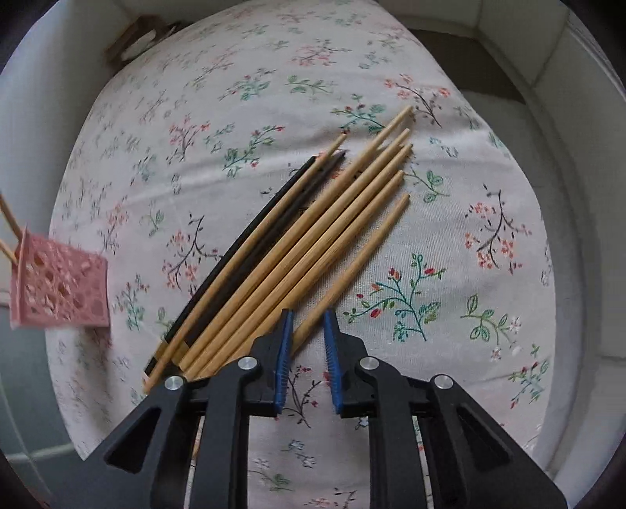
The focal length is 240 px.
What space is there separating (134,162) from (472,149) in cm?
30.2

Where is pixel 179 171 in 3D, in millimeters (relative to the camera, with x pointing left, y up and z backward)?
(107, 72, -170)

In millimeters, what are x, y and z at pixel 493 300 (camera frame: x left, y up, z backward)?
(-105, -23, -106)

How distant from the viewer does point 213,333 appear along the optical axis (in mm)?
132

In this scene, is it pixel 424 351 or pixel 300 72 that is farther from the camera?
pixel 300 72

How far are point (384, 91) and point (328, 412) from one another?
221 mm

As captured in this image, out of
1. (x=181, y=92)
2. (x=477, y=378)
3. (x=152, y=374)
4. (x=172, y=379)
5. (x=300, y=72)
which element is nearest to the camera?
(x=172, y=379)

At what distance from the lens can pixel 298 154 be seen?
14.9 centimetres

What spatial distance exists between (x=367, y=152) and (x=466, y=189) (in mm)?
67

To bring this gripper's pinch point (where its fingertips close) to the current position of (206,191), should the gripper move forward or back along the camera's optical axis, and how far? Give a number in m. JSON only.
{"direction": "forward", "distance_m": 0.030}

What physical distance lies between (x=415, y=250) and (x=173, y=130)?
23.2 cm

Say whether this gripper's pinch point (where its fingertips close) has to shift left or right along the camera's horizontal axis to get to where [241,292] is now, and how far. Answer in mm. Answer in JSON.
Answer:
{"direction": "left", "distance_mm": 39}

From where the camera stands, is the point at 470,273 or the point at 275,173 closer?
the point at 470,273

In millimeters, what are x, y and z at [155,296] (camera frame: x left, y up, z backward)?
(115, -28, -153)

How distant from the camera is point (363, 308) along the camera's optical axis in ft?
0.404

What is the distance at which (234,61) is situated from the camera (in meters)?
0.186

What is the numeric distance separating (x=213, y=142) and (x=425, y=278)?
18.0cm

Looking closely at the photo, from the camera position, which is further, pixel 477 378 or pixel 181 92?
pixel 181 92

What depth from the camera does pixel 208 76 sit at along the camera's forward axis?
0.190m

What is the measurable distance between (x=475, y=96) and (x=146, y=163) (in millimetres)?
776

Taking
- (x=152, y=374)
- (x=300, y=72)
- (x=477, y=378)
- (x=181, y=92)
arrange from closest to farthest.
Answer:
(x=477, y=378) < (x=152, y=374) < (x=300, y=72) < (x=181, y=92)

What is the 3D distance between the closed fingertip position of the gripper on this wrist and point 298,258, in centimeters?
3.8

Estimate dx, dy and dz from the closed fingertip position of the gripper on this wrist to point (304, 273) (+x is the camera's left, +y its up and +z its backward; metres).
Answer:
(0.004, 0.029, 0.000)

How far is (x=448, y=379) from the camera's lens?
0.066 meters

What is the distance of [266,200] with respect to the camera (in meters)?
0.147

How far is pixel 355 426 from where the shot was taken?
111mm

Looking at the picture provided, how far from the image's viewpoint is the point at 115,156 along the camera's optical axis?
201 millimetres
